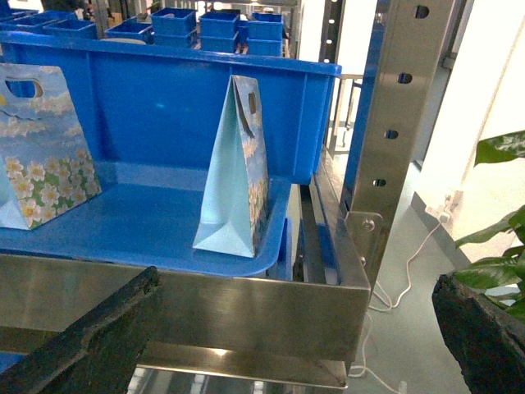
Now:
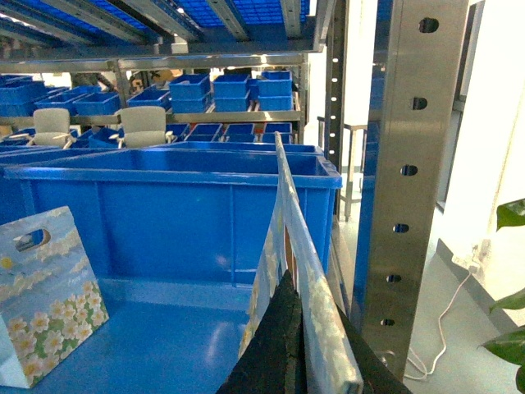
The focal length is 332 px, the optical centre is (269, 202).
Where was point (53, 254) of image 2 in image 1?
[46, 110]
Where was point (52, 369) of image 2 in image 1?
[49, 220]
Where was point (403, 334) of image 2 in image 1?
[388, 194]
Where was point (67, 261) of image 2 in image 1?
[61, 122]
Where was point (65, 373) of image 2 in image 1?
[62, 224]
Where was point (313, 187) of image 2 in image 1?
[313, 72]
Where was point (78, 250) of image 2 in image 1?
[71, 116]
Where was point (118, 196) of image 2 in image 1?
[111, 71]
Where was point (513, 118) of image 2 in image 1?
[500, 69]
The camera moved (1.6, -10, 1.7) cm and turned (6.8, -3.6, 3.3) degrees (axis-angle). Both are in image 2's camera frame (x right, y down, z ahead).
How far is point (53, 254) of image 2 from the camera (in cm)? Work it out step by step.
Same point in image 1: (46, 110)
Lens distortion: small
Corrected for the turn = (46, 110) rotated by (-6.8, 3.6, -3.3) degrees = (76, 165)
Shift in y = 165 - 254 = -89 px
Pixels from centre = 165 - 202 = -37 px
Depth = (focal length · move down - pixels from centre · move ahead) / shift = (332 · (-10) - (-37) · 1.7) / (-89) = (-3320 - (-62.9)) / (-89) = -3257.1 / (-89) = 36.6 cm
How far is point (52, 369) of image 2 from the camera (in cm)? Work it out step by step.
Same point in image 1: (49, 220)
Lens distortion: small
Corrected for the turn = (49, 220) rotated by (-6.8, 3.6, -3.3) degrees = (77, 270)
Shift in y = 270 - 369 = -99 px
Pixels from centre = 270 - 202 = 68 px
Depth = (focal length · move down - pixels from centre · move ahead) / shift = (332 · (-10) - 68 · 1.7) / (-99) = (-3320 - 115.6) / (-99) = -3435.6 / (-99) = 34.7 cm
